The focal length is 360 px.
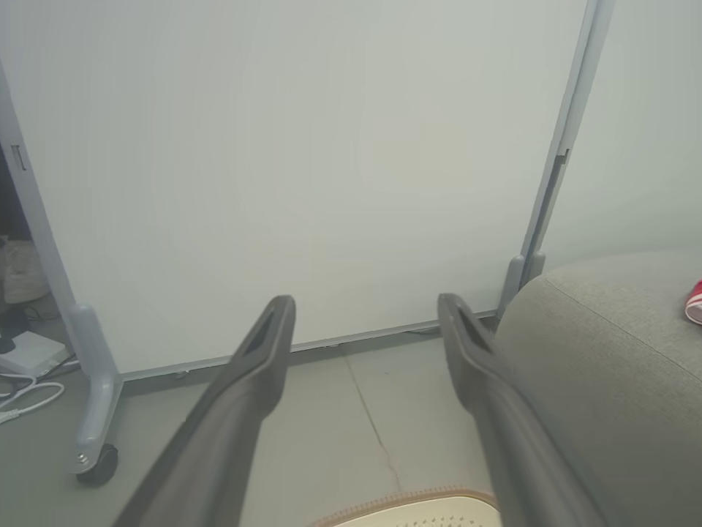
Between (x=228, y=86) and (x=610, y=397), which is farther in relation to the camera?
(x=228, y=86)

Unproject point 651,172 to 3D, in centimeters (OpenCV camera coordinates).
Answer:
(81.4, -24.9, 90.6)

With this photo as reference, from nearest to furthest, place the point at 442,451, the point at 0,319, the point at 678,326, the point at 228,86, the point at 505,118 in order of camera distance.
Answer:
1. the point at 678,326
2. the point at 228,86
3. the point at 442,451
4. the point at 505,118
5. the point at 0,319

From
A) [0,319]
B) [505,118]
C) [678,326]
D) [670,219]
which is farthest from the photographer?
[670,219]

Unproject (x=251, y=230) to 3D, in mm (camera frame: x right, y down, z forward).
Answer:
(-178, -58, 658)

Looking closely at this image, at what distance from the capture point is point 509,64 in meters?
0.672

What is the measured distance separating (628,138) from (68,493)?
53.66 inches

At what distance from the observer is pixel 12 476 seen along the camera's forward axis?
58.6 centimetres

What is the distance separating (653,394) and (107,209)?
0.800 meters

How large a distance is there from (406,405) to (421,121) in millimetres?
576

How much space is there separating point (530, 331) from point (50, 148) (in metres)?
0.774

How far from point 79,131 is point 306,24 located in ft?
1.182

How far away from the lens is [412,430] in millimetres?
692

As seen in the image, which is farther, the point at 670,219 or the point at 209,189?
the point at 670,219

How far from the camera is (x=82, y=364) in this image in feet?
2.202

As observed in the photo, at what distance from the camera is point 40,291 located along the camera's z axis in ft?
3.480

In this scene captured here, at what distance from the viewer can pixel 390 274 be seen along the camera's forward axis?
0.798 meters

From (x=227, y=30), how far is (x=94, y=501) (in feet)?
2.453

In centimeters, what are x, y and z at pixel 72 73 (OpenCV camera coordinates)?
(-37.0, -25.3, 49.0)

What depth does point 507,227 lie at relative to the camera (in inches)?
33.38

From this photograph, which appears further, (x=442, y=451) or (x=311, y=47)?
(x=442, y=451)

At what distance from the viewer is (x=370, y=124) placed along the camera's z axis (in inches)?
25.28

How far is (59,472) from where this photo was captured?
0.597 metres
